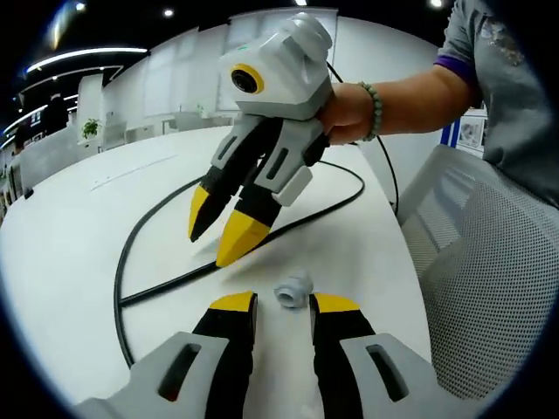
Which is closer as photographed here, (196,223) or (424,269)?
(196,223)

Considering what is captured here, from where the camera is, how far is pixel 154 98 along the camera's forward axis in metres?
2.62

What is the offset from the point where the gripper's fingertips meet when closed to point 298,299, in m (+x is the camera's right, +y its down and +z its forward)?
(0.008, 0.003, 0.003)

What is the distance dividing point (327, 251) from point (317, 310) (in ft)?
0.40

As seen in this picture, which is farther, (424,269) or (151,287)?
(424,269)

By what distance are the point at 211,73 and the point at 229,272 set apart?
315.6cm

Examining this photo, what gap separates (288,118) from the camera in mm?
140

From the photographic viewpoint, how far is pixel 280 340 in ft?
0.35

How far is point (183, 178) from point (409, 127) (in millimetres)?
402

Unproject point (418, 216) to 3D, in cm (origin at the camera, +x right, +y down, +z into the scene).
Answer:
(21.7, 0.8, 23.6)

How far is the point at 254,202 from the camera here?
13.9 cm

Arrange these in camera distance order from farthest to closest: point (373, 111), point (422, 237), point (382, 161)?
point (382, 161) → point (422, 237) → point (373, 111)

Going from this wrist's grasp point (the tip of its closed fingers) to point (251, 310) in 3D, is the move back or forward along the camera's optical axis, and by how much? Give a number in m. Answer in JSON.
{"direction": "back", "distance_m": 0.029}

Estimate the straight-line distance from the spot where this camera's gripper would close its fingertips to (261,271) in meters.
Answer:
0.06

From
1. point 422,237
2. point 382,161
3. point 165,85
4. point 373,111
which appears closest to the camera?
point 373,111

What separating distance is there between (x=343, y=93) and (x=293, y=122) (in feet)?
0.22

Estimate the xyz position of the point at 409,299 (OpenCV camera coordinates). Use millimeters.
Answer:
(131, 91, 142)

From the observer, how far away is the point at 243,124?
162mm

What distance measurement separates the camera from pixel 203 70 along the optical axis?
7.004 feet

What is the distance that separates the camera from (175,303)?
118 millimetres

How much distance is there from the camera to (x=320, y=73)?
0.11 meters

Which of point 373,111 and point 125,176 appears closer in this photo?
point 373,111

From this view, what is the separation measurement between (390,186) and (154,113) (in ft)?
14.74

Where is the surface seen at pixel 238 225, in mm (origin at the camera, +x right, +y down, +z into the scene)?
(-33, 10, 138)

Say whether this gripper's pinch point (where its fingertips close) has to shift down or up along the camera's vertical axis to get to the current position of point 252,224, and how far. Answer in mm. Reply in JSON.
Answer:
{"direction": "up", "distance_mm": 49}

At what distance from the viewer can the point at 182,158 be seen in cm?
47.6

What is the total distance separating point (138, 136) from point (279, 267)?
343.3 centimetres
